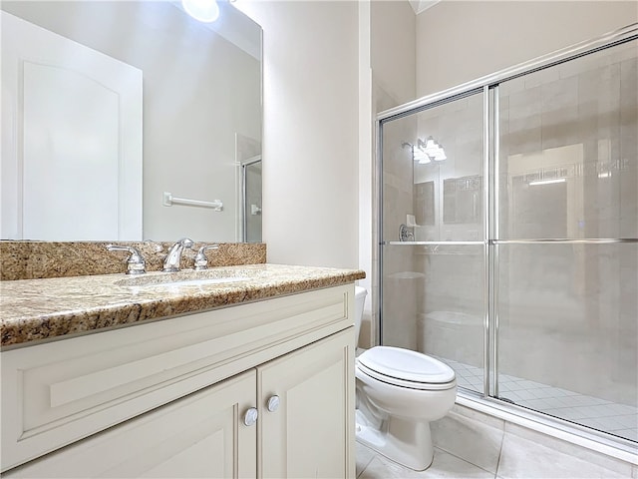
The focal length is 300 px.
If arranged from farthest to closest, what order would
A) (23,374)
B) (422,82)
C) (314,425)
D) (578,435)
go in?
1. (422,82)
2. (578,435)
3. (314,425)
4. (23,374)

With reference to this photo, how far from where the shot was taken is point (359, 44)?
193cm

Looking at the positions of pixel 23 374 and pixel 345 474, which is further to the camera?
pixel 345 474

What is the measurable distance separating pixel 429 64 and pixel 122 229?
245 centimetres

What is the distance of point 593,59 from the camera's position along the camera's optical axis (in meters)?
1.72

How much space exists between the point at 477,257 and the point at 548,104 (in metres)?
1.04

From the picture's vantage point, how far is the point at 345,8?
1837 mm

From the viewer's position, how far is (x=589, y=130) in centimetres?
177

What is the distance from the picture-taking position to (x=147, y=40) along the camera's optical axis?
1.06 meters

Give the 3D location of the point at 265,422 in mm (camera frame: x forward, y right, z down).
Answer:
(673, -118, 405)

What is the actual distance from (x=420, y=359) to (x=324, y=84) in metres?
1.52

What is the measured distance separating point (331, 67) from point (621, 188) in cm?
175

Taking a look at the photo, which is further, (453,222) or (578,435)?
(453,222)

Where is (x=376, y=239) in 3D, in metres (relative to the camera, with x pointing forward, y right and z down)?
(1.96, 0.37, 0.00)

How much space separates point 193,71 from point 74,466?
1250 millimetres

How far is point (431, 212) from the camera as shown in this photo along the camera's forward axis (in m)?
2.19

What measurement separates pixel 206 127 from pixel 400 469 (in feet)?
5.21

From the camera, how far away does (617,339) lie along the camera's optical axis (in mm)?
1678

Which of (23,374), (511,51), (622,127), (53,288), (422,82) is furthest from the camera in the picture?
(422,82)

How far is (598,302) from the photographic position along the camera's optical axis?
1.74m

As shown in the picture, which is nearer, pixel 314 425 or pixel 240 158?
pixel 314 425

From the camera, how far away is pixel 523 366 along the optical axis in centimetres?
194

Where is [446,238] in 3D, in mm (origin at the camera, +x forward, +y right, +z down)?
(2131, 890, -10)
